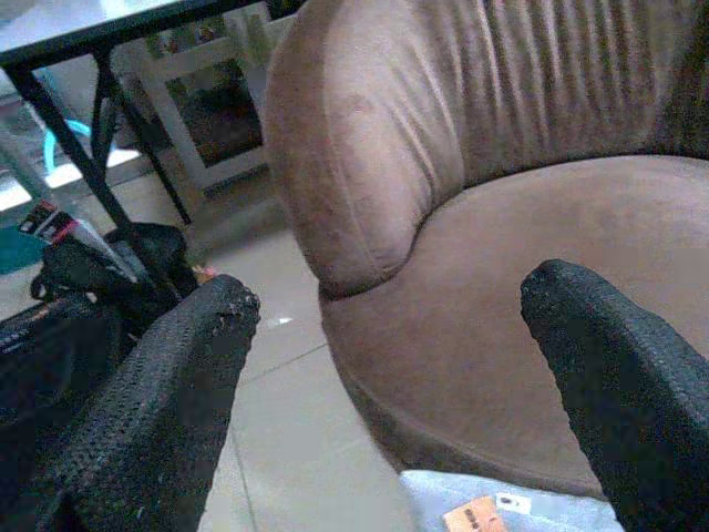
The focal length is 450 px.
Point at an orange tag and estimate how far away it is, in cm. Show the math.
Location: (476, 515)
Edge pixels: (444, 514), (497, 514)
Size in pixels = 497 - 444 = 53 px
Physical size ~ 5.2 cm
Distance from the camera = focal length * physical size / size in pixels = 450 * 5.2 / 53 = 44.2 cm
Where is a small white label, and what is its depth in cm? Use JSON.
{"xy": [505, 501], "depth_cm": 44.6}
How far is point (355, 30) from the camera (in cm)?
60.5
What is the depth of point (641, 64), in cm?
69.8
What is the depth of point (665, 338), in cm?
6.8
